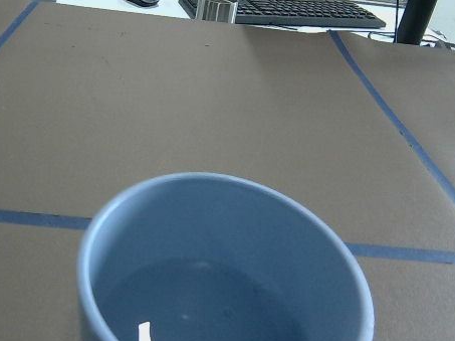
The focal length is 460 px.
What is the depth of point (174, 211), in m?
0.160
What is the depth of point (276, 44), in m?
0.583
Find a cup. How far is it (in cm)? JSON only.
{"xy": [208, 271], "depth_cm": 17.5}
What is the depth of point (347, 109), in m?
0.451
